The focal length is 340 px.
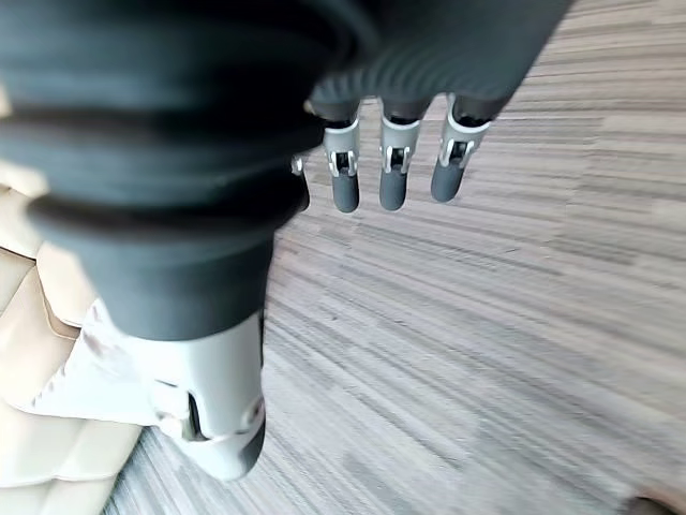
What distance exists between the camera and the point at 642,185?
1.801 feet

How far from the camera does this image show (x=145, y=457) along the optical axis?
1.091 meters

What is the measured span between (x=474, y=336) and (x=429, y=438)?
0.666ft

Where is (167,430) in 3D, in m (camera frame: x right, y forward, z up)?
(-0.034, 0.074, -0.034)

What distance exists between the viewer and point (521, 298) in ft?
1.974

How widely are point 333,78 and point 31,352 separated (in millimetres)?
1149

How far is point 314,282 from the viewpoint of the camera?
0.907 metres

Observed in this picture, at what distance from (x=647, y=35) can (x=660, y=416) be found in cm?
66.1

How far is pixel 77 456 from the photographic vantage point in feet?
2.965

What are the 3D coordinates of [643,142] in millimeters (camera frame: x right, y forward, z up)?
(533, 566, 221)

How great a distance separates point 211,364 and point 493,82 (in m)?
0.088

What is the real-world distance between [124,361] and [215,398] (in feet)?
2.920

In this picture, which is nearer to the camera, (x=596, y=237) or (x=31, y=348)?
(x=596, y=237)

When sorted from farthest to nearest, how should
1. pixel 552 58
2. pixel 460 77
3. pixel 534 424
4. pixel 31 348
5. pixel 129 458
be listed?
pixel 129 458
pixel 31 348
pixel 552 58
pixel 534 424
pixel 460 77

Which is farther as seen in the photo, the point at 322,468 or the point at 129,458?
the point at 129,458

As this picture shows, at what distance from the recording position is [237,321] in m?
0.061

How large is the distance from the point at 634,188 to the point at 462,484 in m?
0.563

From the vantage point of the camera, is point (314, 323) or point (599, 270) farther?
point (314, 323)

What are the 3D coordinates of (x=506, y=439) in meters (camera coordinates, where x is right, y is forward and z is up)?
(0.291, 0.551, -0.267)

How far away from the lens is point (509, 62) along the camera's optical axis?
0.073m

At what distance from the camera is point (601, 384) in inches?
19.80

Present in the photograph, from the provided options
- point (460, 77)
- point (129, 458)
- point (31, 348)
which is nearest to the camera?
point (460, 77)

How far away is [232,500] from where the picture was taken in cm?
84.4
